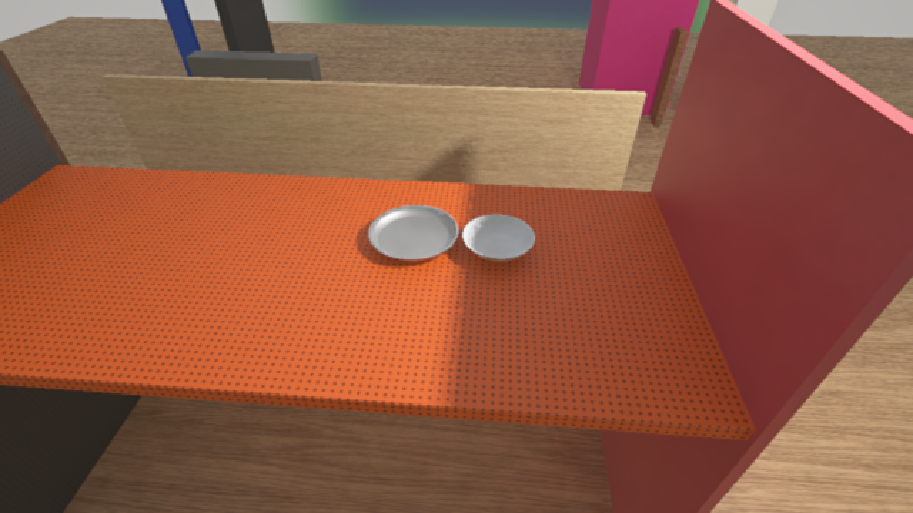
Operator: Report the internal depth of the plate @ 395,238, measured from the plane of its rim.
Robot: 1.7 cm
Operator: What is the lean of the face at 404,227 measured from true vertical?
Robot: 90°
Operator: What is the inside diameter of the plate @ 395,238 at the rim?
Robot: 17.3 cm
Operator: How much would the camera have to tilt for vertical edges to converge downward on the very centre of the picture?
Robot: 50°
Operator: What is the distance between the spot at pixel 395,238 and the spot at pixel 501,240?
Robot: 21.3 cm
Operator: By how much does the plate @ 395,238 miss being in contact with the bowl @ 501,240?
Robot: 1.5 cm
